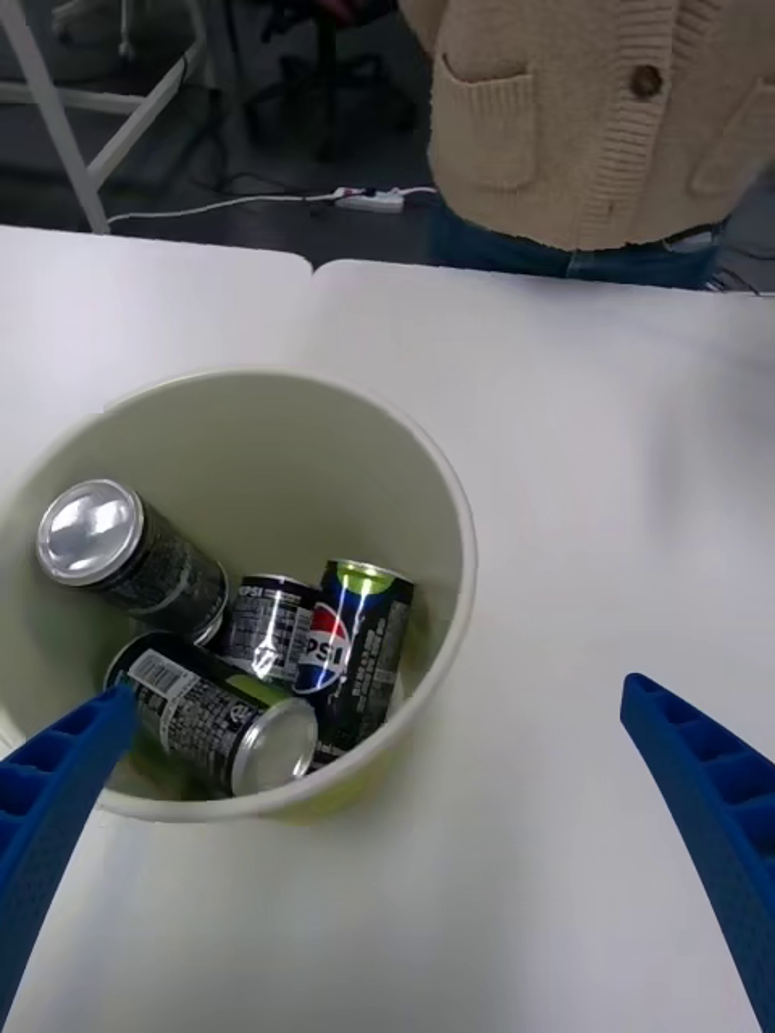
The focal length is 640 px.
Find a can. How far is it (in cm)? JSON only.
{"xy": [113, 543], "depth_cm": 28.3}
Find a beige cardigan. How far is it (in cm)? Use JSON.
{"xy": [557, 123], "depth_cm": 54.0}
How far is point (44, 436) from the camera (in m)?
0.59
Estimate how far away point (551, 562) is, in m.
0.51
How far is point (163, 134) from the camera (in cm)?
249.3
